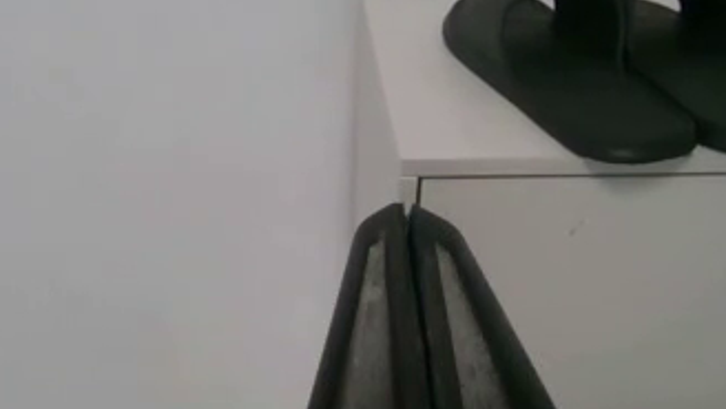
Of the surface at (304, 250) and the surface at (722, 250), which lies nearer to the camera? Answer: The surface at (722, 250)
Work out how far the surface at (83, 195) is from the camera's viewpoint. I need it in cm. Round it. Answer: ~54 cm
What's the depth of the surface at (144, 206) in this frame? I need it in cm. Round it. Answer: ~55 cm
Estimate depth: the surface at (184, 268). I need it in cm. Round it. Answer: ~59 cm
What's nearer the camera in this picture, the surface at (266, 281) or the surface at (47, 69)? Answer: The surface at (47, 69)
